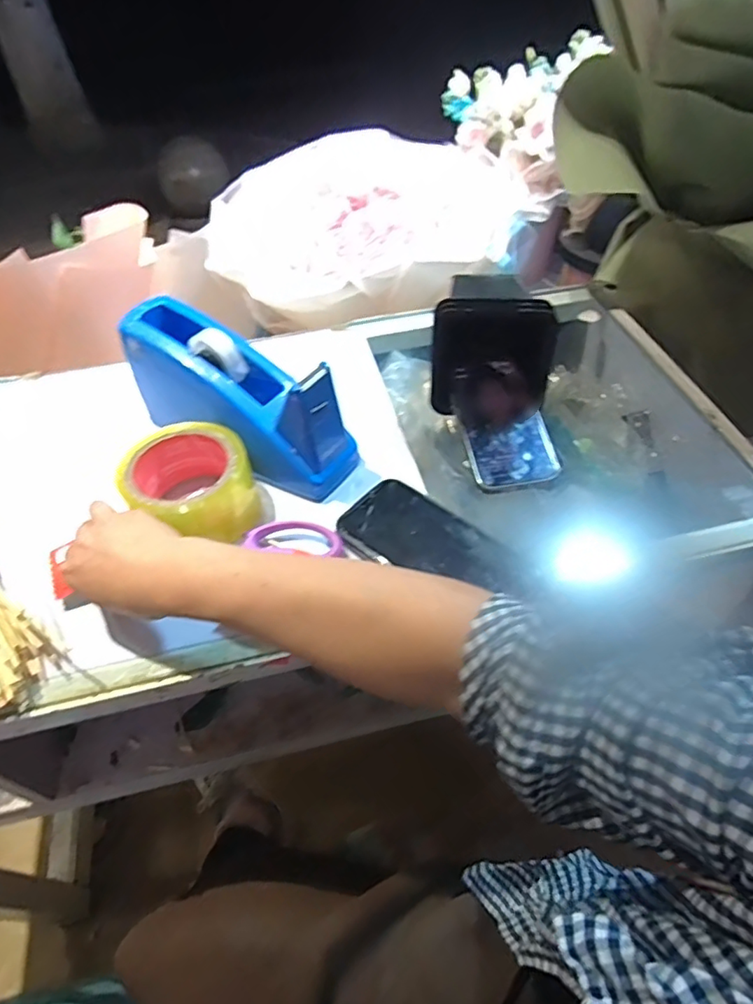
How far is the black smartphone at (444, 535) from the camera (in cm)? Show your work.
Opposite edges: (337, 532), (534, 583)
Actual span across the view ~ 15.9 cm
Span in pixels = sqrt((534 - 337)**2 + (583 - 532)**2) = 203 px
Focal length ~ 550 px
Distance from the camera = focal length * actual span / span in pixels = 550 * 15.9 / 203 = 43.1 cm
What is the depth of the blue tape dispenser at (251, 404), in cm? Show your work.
Opposite edges: (119, 335), (359, 455)
Actual span across the view ~ 23.6 cm
Span in pixels = sqrt((359 - 119)**2 + (455 - 335)**2) = 268 px
Distance from the camera = focal length * actual span / span in pixels = 550 * 23.6 / 268 = 48.4 cm
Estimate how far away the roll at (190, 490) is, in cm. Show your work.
Opposite edges: (117, 488), (260, 488)
Actual span across the view ~ 11.8 cm
Span in pixels = 260 - 117 = 143 px
Distance from the camera = focal length * actual span / span in pixels = 550 * 11.8 / 143 = 45.4 cm
